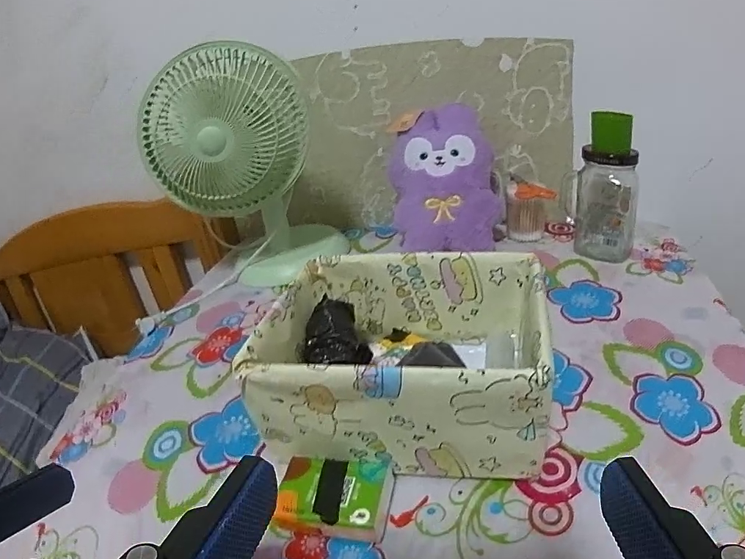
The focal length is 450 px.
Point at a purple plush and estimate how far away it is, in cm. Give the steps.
Position in the image: (442, 162)
Edge pixels: (391, 185), (491, 175)
Span in the image = sqrt((491 - 391)^2 + (185 - 175)^2) = 100 px
Physical span: about 12.9 cm
Distance from the camera = focal length * physical span / span in the image = 450 * 12.9 / 100 = 58.0 cm
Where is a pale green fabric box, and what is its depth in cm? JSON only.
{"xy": [442, 421], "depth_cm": 26.0}
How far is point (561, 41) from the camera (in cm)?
50.7
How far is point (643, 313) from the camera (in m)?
0.444
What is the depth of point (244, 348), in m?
0.277
